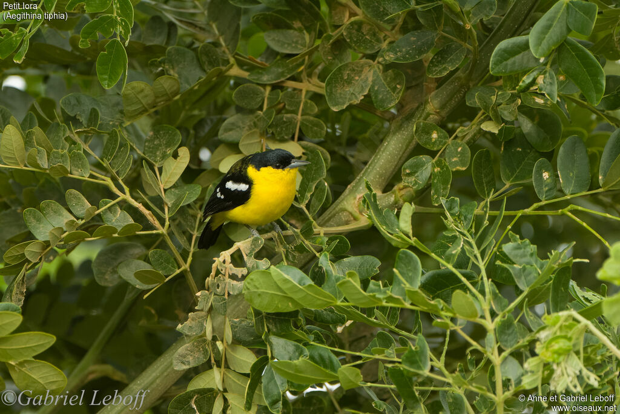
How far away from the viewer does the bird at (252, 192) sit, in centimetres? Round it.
Looks like 80 cm.

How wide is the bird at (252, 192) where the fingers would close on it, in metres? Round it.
0.06 m wide.

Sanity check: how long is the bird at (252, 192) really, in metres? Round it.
Around 0.12 m long.

